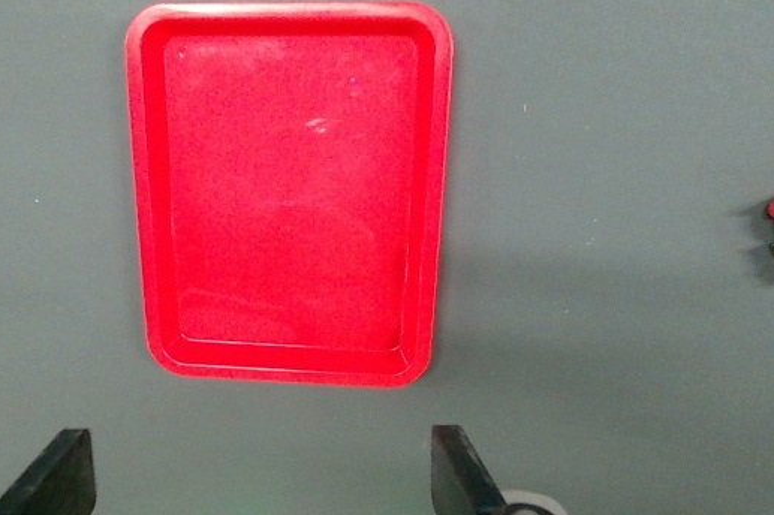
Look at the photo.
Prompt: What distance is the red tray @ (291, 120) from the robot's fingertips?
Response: roughly 380 millimetres

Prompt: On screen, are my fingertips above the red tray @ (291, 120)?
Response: no

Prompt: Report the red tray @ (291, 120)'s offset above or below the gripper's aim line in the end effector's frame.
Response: 141 millimetres up

